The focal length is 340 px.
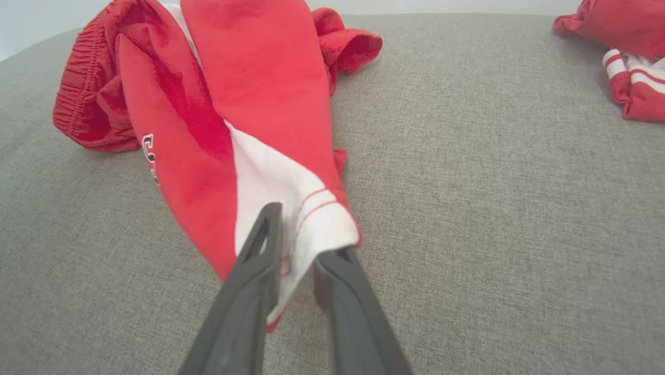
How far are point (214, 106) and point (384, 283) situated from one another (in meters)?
0.136

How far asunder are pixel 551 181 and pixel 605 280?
5.5 cm

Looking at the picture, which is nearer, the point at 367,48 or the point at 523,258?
the point at 523,258

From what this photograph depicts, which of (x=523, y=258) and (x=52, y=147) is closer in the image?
(x=523, y=258)

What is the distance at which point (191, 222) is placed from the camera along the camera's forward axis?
0.480ft

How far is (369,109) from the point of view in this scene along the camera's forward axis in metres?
0.235

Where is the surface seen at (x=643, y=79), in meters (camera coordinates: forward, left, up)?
(0.210, -0.188, 0.065)

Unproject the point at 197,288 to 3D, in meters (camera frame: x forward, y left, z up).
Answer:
(0.156, 0.064, -0.048)

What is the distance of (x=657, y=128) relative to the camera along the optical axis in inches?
7.92

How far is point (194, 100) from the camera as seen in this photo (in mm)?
197

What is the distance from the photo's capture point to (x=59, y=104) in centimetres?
22.0

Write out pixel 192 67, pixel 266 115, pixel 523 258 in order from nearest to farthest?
pixel 523 258 → pixel 266 115 → pixel 192 67

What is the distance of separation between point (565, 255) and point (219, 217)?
0.505 feet

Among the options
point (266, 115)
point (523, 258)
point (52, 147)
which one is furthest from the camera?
point (52, 147)

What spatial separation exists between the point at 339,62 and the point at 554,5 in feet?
1.355

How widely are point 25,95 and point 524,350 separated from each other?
1.521ft

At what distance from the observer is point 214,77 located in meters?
0.203

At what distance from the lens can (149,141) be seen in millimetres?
166

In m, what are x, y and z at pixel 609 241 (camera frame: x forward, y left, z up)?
(0.154, -0.124, -0.024)

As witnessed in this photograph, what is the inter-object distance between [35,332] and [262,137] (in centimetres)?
14.8

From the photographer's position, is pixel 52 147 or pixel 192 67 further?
pixel 52 147

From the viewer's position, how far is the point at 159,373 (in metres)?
0.134

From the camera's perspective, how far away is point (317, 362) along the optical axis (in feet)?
0.429
